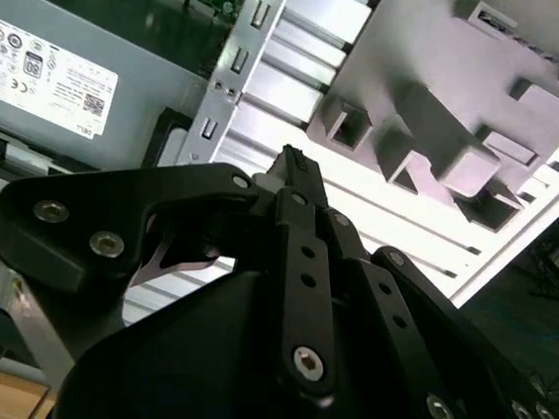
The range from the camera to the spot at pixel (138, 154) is 21.9 centimetres.
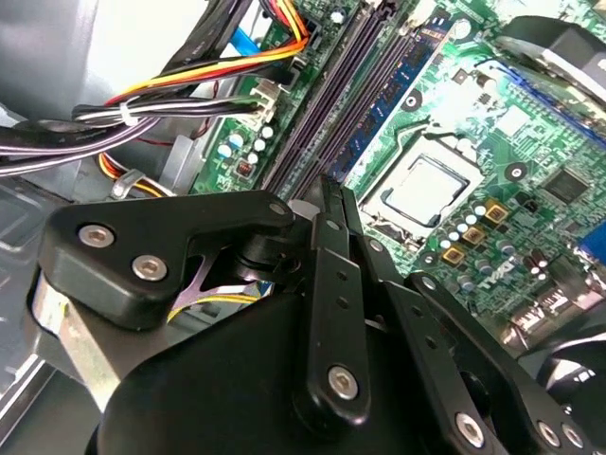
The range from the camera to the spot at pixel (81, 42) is 21.2 centimetres.
